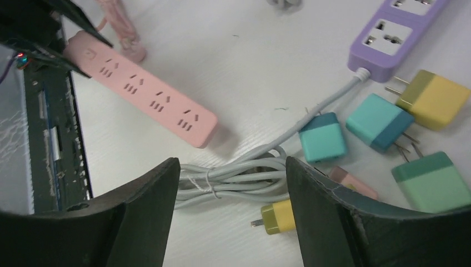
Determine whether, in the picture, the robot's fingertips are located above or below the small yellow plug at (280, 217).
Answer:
above
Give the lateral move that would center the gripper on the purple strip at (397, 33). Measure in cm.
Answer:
right 17
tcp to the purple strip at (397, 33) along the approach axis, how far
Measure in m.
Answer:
0.15
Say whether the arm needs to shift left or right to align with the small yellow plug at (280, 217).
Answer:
right
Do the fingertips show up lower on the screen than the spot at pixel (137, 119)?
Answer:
yes
